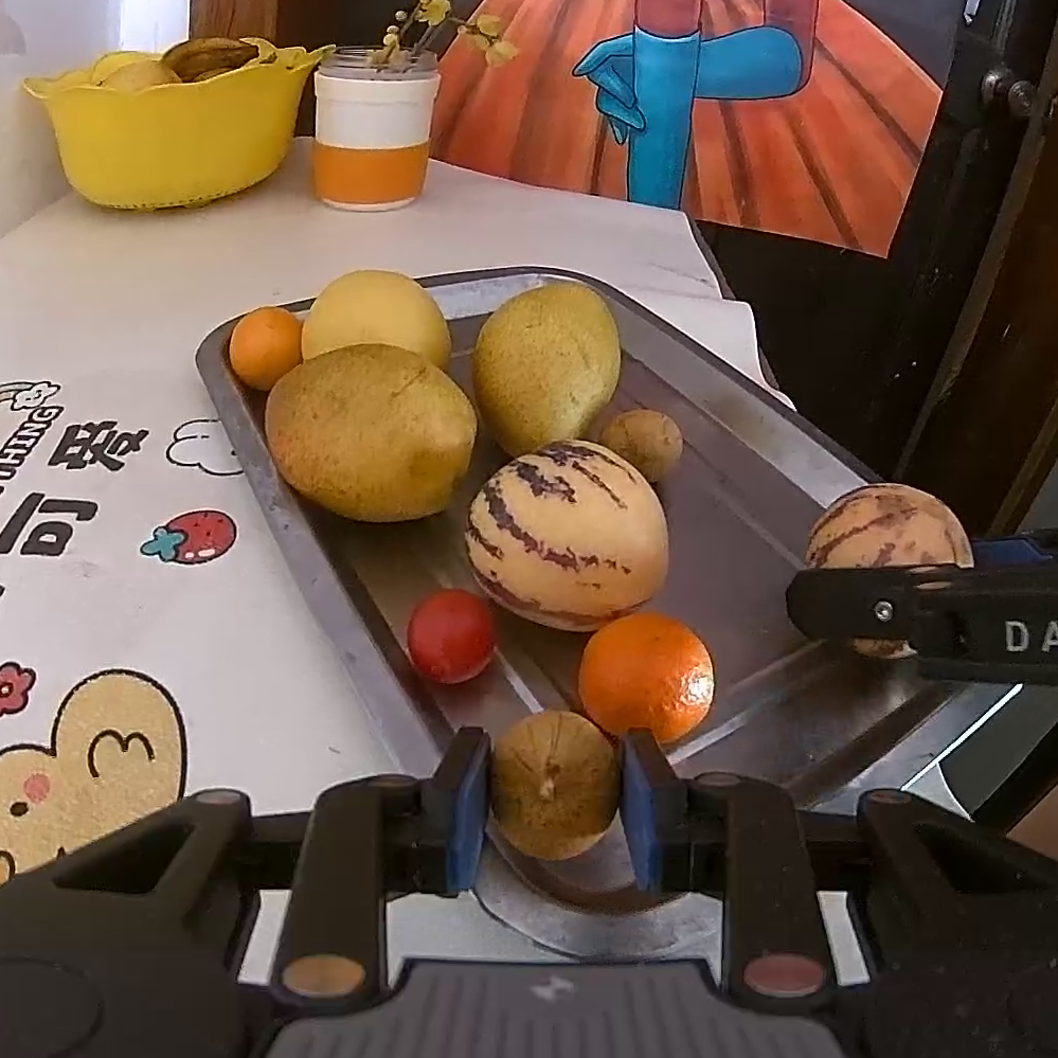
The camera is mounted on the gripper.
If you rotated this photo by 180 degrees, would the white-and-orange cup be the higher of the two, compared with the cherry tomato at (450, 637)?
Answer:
No
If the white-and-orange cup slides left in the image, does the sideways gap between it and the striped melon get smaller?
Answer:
No
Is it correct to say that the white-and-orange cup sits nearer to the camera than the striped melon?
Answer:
No
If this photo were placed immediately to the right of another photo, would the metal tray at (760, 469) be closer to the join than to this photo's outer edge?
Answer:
No
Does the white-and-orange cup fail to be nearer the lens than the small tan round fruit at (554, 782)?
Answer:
Yes
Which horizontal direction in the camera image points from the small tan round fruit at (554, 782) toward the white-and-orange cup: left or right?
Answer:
Left
